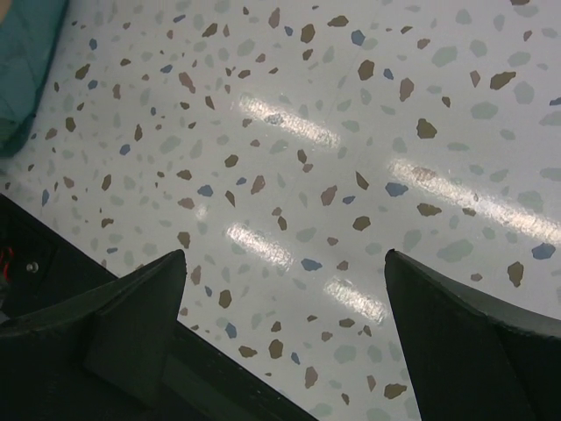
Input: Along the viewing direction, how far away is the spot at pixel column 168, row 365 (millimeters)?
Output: About 365 millimeters.
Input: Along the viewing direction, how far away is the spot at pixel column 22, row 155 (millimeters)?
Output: About 454 millimeters.
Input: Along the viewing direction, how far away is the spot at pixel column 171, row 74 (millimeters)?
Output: About 382 millimeters.
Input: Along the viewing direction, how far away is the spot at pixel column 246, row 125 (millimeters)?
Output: About 349 millimeters.
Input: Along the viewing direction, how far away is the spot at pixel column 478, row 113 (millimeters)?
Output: About 282 millimeters.
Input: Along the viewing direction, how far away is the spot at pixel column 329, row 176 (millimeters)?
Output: About 320 millimeters.
